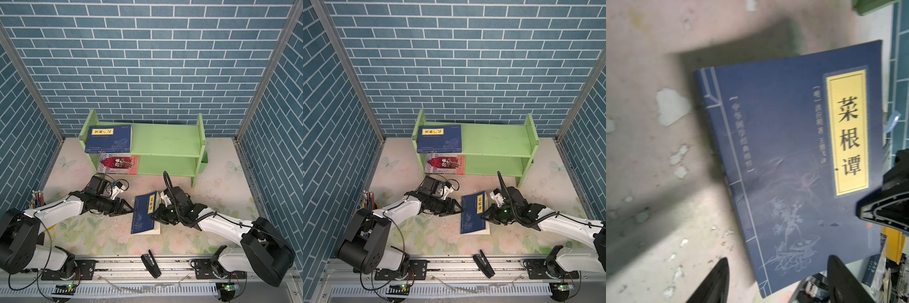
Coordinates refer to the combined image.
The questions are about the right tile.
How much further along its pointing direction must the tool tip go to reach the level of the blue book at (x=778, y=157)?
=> About 5.0 centimeters along the axis.
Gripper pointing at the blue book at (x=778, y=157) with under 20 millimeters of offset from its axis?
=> Nope.
